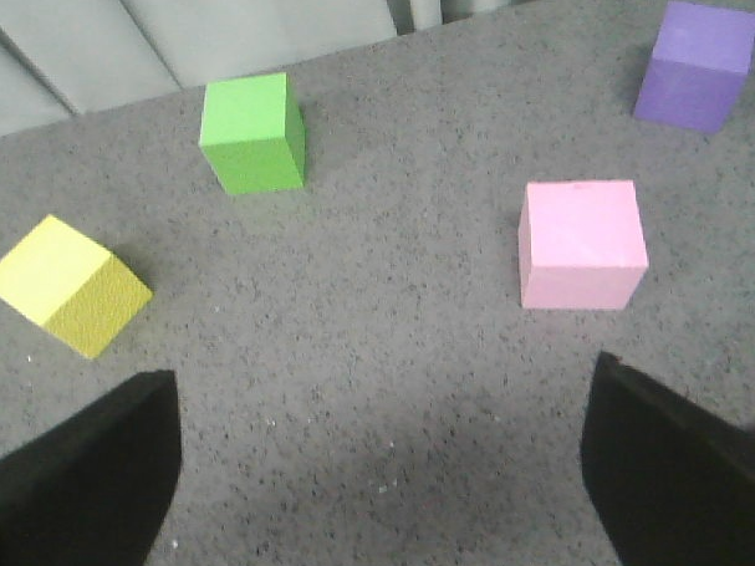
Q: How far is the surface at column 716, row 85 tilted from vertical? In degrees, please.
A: about 1°
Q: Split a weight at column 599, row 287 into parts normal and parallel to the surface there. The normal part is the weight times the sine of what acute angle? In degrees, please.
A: about 1°
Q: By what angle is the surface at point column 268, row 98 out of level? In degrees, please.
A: about 1°
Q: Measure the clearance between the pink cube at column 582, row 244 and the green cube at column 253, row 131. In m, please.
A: about 0.164 m
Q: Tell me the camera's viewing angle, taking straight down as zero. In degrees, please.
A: about 29°
